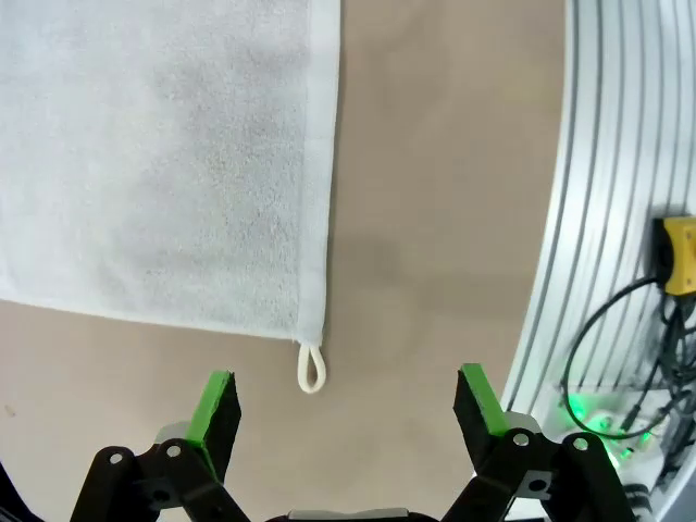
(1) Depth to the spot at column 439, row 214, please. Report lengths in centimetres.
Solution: about 22.6 centimetres
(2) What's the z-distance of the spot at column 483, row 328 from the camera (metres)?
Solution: about 0.245 metres
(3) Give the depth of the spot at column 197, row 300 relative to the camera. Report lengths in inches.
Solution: about 9.9 inches
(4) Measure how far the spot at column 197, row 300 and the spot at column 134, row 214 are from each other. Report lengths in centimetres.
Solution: about 7.3 centimetres
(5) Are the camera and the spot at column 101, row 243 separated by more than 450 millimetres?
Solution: nope
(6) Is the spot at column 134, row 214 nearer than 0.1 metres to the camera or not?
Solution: nope
